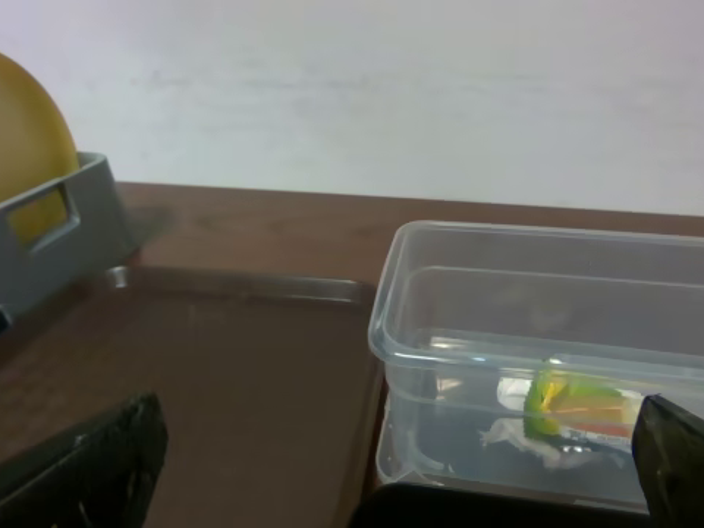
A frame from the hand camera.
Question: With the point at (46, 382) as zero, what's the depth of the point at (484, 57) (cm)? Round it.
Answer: About 16 cm

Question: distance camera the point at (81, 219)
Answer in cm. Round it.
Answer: About 45 cm

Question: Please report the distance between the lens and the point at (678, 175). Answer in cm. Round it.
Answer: About 53 cm

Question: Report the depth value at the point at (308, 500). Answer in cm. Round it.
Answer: About 26 cm

